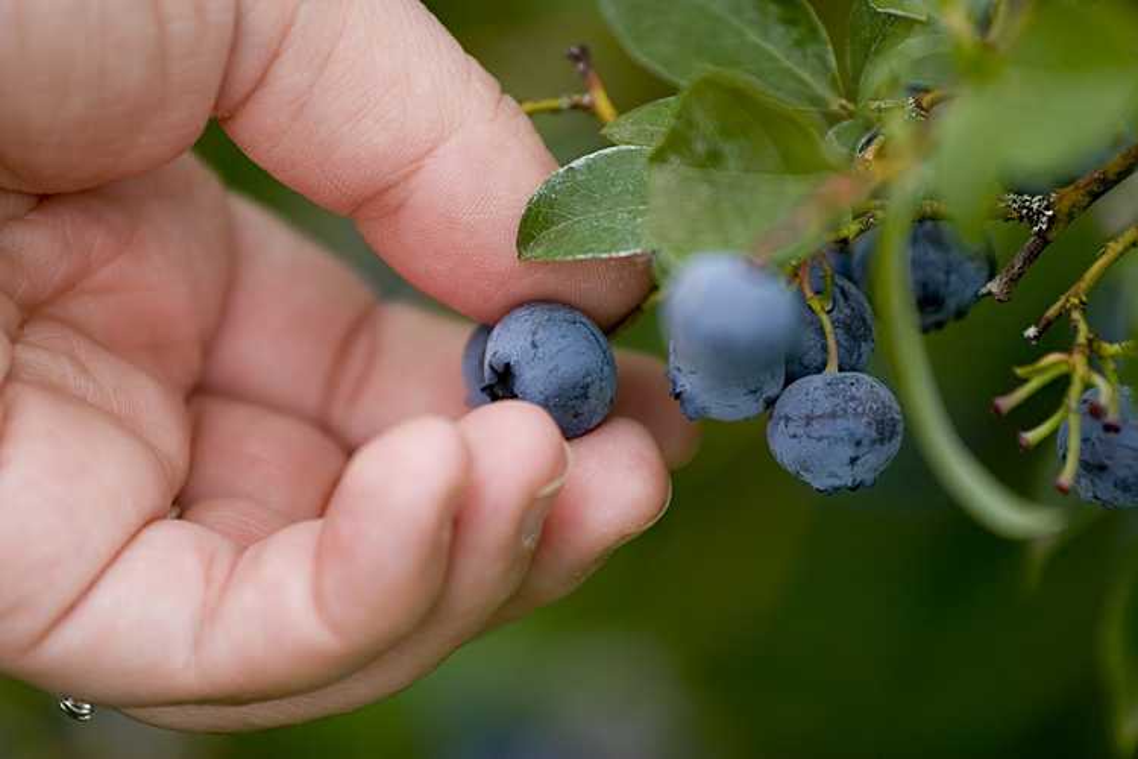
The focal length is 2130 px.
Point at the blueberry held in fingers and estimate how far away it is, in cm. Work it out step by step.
Pixel: (551, 365)
Edge pixels: (495, 327), (612, 404)
Span in the image = sqrt((612 - 495)^2 + (404 - 327)^2) = 140 px
Real span ≈ 1.6 cm
Distance from the camera = focal length * real span / span in the image = 2130 * 1.6 / 140 = 24.3 cm
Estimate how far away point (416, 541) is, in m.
0.22
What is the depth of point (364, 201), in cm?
27.1
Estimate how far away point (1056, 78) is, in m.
0.17
